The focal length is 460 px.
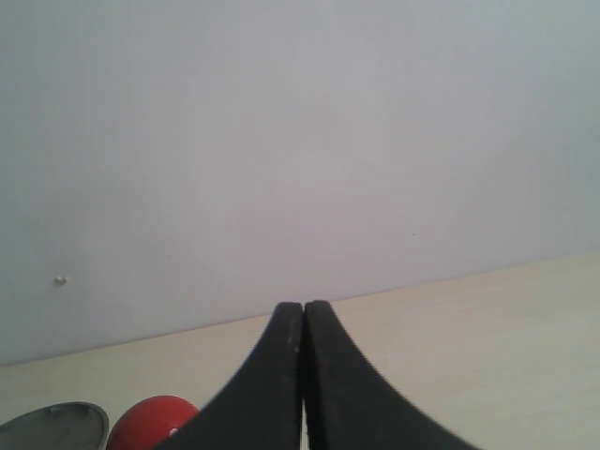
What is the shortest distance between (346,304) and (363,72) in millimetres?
324

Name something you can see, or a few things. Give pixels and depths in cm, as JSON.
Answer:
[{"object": "red button", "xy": [151, 423], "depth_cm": 40.9}]

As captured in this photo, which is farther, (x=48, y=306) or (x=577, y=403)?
(x=48, y=306)

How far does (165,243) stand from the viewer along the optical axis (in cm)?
67.0

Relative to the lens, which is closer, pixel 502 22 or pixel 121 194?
pixel 502 22

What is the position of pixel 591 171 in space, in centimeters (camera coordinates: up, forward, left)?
(4.9, 62.3, -39.1)

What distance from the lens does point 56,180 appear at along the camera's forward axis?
25.34 inches

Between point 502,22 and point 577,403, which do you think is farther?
point 502,22

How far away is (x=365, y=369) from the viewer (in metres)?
0.08

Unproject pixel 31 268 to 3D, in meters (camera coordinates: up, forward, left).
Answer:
(-0.090, 0.687, 0.393)

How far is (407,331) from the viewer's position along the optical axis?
0.57 metres

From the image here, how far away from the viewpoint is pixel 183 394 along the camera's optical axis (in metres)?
0.55

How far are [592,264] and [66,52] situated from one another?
74.0 centimetres

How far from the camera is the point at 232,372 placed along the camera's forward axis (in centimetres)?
57.4

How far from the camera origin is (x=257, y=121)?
611 millimetres

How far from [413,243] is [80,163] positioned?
477 millimetres

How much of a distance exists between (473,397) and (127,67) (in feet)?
1.79

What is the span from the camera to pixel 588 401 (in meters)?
0.40
